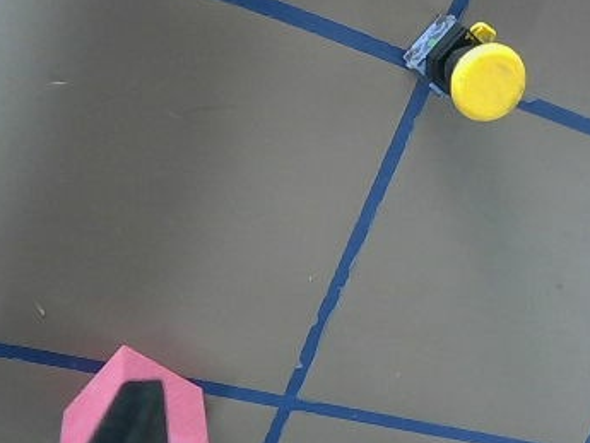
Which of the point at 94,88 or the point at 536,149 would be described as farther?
the point at 536,149

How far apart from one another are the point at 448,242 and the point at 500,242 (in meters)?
0.035

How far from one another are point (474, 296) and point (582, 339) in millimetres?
96

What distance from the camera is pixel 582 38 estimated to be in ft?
1.498

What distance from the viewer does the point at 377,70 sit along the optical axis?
1.459 ft

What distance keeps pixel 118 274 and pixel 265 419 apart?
0.473 ft

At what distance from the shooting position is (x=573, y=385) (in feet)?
1.873

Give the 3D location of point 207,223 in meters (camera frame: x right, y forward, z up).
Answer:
(-0.050, 0.468, -0.001)

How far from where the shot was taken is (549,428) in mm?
584

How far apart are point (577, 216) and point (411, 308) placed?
12.4 centimetres

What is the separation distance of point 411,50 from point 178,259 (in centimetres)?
18.0

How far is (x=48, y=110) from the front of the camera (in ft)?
1.396

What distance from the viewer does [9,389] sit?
49.2 cm

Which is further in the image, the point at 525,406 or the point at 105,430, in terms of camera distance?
the point at 525,406

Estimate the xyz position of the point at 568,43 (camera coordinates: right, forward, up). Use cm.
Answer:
(16.0, 45.7, 10.4)

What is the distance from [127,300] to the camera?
0.480m

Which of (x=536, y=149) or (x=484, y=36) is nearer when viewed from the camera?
(x=484, y=36)

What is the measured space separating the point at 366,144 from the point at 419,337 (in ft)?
0.473

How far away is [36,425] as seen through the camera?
50.6cm

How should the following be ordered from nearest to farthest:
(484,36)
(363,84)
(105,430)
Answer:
(105,430) < (484,36) < (363,84)

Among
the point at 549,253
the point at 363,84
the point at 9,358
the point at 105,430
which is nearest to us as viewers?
the point at 105,430

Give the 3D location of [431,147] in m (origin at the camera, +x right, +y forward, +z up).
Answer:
(0.081, 0.471, 0.044)

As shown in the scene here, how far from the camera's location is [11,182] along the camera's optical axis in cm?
43.9
